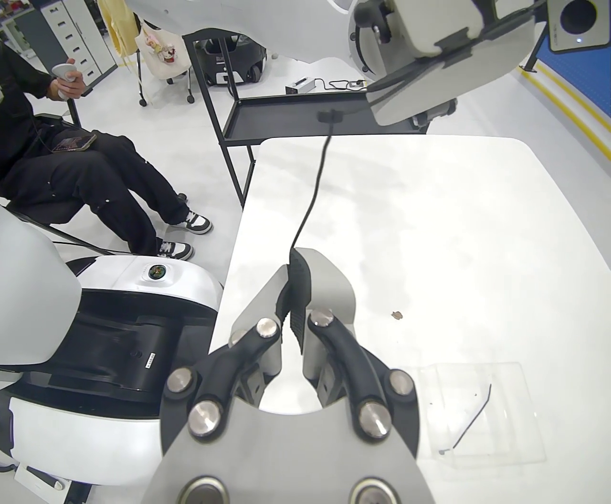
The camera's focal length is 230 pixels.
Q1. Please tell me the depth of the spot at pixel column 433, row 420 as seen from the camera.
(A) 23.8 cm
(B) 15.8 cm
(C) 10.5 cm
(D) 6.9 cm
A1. A

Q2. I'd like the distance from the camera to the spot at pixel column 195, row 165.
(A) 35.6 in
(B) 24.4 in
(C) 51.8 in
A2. C

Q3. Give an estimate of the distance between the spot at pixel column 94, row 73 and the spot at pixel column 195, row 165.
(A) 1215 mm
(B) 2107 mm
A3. B

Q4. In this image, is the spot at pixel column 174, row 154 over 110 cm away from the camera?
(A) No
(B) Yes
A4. B

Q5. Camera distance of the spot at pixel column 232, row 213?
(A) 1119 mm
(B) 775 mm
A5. A

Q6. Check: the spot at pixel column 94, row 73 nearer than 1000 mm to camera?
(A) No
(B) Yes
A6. A

